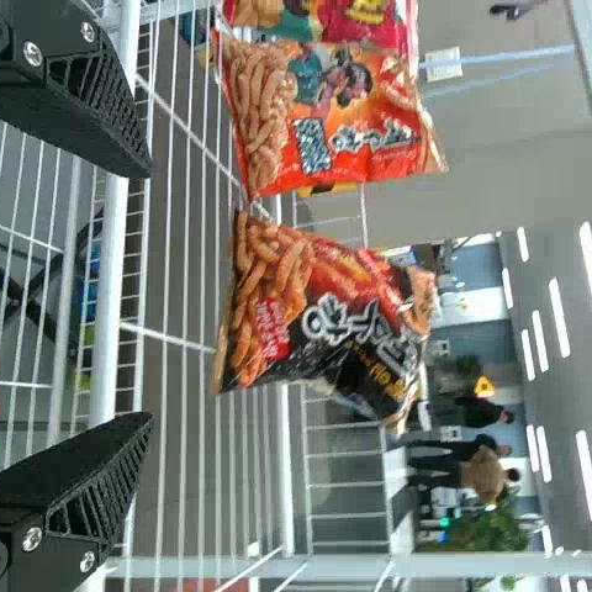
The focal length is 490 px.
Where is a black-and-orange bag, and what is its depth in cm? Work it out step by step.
Position in the image: (326, 321)
Edges: (228, 301), (424, 346)
Size in the image = √((424 − 228)² + (346 − 301)²) = 201 px
True size ≈ 17.2 cm
Depth = focal length × true size ÷ size in the image = 490 × 17.2 ÷ 201 = 41.9 cm
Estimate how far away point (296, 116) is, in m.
0.457
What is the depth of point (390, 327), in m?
0.415
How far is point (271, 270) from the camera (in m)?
0.393
